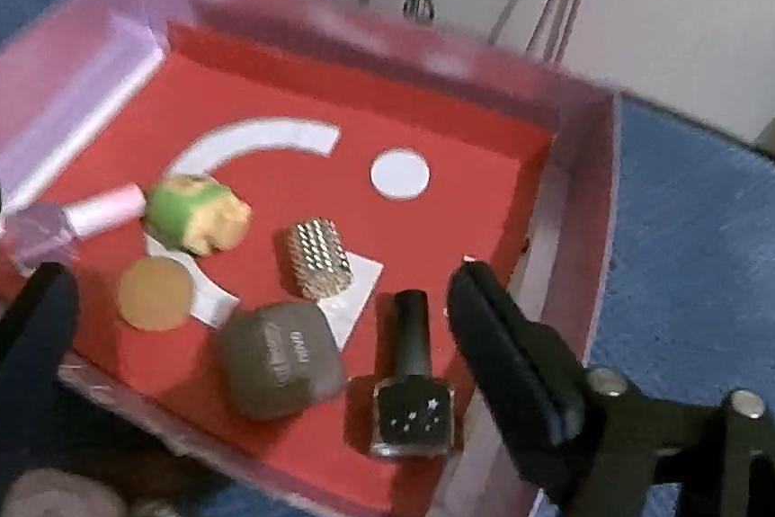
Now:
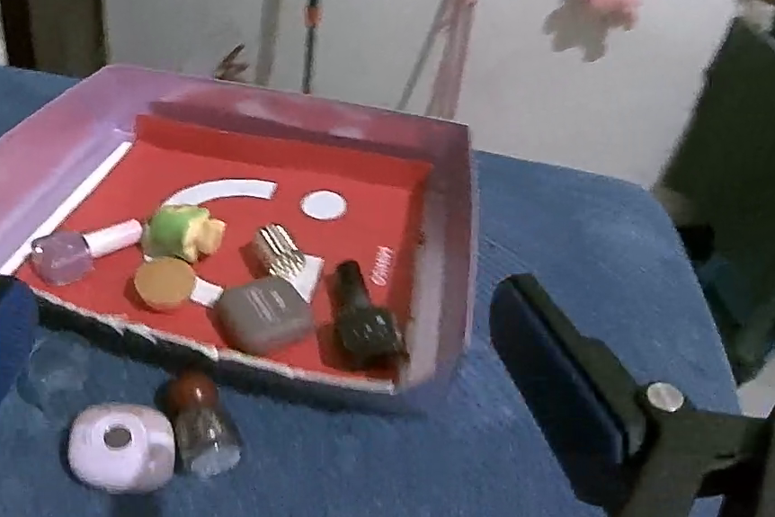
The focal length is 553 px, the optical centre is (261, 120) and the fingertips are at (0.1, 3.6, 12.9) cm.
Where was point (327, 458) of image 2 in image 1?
out of view
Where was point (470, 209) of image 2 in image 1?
[606, 222]
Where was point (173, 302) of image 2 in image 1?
[163, 326]
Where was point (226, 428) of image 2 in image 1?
out of view
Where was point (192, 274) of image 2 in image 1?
[197, 279]
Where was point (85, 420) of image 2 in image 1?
[19, 492]
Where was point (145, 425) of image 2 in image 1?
[87, 515]
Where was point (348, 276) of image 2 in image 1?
[406, 314]
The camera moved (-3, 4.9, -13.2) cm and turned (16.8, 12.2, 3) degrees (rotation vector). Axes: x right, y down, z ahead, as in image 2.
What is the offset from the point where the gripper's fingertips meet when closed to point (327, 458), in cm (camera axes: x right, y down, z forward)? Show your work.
Same point in image 1: out of view, so can't triangulate
Depth by eye ≈ 23.8 cm
Right of the camera ≈ 3.3 cm
Down from the camera ≈ 16.9 cm
From the fingertips = (right, down, depth) − fingertips = (3.3, 16.9, 23.8) − (0.1, 3.6, 12.9) = (3.2, 13.3, 10.9) cm
Between the fingers? no
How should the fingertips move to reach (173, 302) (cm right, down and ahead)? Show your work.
Same point in image 1: (163, 326)
Lens distortion: small
Without the rotation = (163, 326) rotated by (-16.8, -12.2, -3) degrees = (21, 575)
Parallax in y = 575 − 302 = 273 px
Pixels from centre = 575 − 120 = 455 px
Depth = (focal length × move down − pixels from centre × move ahead) ÷ parallax = (553 × 4.9 − 455 × (-13.2)) ÷ 273 = (2709.7 − (-6006)) ÷ 273 = 8715.7 ÷ 273 = 31.9 cm
Right of the camera ≈ -5.3 cm
Down from the camera ≈ 11.0 cm
From the fingertips = (right, down, depth) − fingertips = (-5.3, 11.0, 31.9) − (0.1, 3.6, 12.9) = (-5.4, 7.4, 19.0) cm
Between the fingers? no
